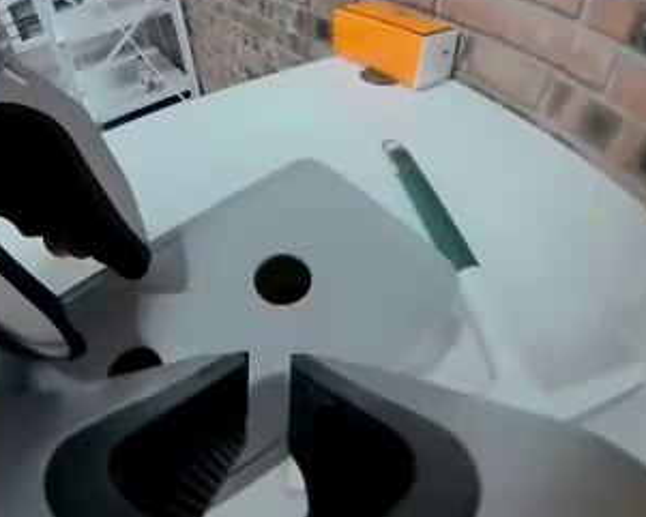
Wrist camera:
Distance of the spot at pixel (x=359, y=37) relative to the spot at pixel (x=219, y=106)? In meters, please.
roughly 0.222 m
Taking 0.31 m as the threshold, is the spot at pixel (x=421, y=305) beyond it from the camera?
Nope.
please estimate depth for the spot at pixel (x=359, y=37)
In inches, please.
Approximately 15.3 in.
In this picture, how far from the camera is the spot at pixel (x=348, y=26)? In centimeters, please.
About 38.7 cm from the camera.
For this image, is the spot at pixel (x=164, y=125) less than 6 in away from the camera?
Nope.
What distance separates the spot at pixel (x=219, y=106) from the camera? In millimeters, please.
I'd estimate 354 mm.
